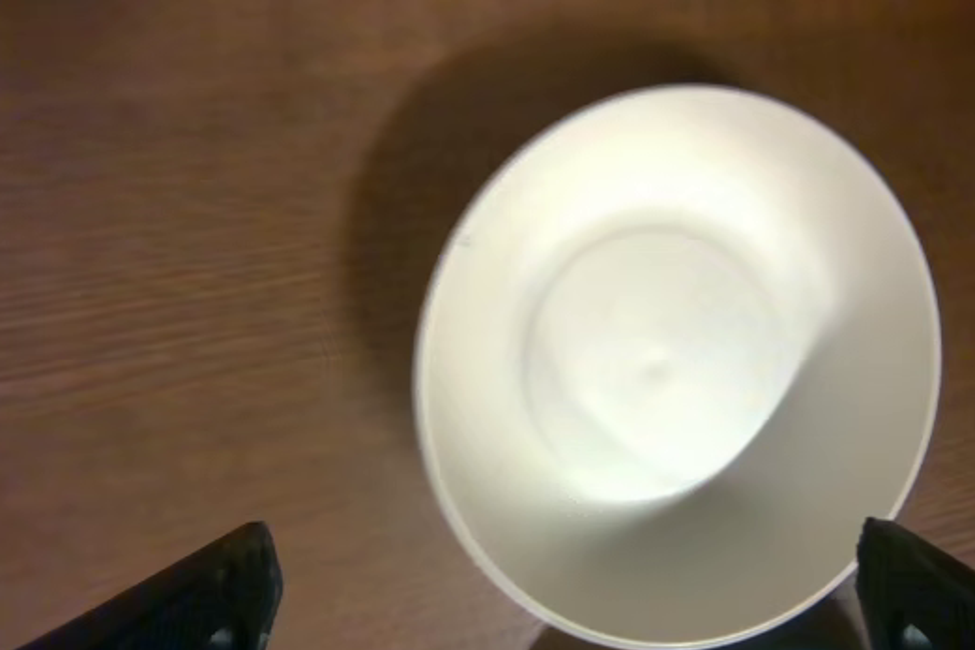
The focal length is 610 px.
How far are the tips of the gripper jaws from the white bowl @ 678,362?
18.0 cm
